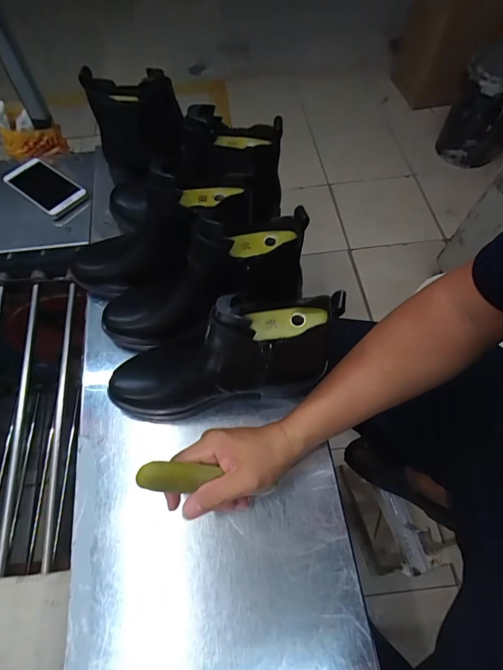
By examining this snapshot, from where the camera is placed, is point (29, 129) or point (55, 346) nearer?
point (29, 129)

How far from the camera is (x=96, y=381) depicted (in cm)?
45.9

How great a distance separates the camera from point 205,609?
0.346m

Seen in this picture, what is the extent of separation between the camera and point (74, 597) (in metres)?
0.348

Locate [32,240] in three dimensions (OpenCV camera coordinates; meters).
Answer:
(-0.352, -0.150, 0.566)

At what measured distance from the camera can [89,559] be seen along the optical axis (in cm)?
36.3

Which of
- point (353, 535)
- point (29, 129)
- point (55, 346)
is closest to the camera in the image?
point (29, 129)

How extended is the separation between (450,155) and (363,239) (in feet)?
1.875

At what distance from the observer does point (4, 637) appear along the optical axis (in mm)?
361

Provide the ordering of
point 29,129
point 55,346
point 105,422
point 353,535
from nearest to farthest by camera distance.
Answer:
point 105,422, point 29,129, point 55,346, point 353,535

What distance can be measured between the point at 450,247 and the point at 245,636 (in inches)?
51.83

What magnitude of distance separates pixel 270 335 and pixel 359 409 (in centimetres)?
13.3

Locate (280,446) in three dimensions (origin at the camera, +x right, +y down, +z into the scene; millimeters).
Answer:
(28, 113, 359)

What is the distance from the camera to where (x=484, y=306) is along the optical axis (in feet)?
1.124

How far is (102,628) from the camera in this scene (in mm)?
335

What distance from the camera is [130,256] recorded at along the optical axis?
0.459 m

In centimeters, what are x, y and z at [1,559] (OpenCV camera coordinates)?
(-29.9, 26.9, 39.7)

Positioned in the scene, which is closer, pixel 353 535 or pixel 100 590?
pixel 100 590

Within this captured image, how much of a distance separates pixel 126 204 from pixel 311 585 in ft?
1.844

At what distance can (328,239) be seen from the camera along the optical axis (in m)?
1.533

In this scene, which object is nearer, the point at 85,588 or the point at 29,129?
the point at 85,588

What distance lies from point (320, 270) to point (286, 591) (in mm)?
1311

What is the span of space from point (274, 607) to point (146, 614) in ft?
0.429
